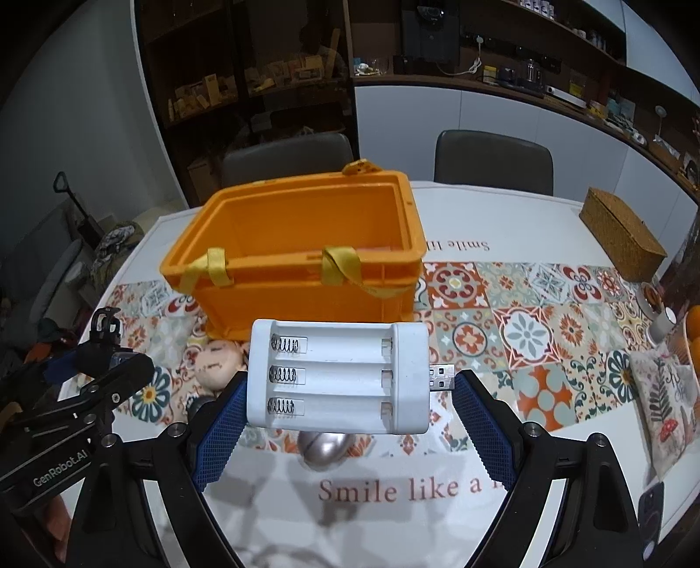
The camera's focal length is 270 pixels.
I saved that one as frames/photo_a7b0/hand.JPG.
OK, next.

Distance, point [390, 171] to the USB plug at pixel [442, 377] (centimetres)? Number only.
31.9

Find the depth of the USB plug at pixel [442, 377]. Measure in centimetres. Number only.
11.4

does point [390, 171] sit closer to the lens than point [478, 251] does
Yep

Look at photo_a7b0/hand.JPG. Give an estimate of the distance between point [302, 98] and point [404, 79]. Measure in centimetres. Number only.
76.7

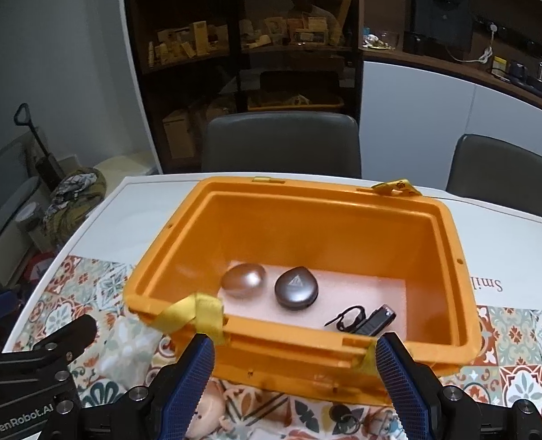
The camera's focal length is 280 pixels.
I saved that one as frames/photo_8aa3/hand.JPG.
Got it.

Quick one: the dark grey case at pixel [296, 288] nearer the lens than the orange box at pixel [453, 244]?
Nope

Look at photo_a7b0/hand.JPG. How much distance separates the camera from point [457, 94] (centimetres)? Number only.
71.3

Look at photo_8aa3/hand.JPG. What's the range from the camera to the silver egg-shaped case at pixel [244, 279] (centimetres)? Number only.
34.7

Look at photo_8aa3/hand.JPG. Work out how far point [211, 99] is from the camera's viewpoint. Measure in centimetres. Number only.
119.3

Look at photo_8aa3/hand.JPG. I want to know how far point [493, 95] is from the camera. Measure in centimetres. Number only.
65.4

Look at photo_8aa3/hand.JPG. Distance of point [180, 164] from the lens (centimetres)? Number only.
126.0

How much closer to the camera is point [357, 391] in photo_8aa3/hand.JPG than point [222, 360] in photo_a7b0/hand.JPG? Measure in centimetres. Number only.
5.8

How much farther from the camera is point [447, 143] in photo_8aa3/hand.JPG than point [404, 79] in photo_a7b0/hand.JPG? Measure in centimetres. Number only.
12.9

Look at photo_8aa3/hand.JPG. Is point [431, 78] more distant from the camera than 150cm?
Nope

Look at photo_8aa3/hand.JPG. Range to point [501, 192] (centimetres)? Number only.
49.3

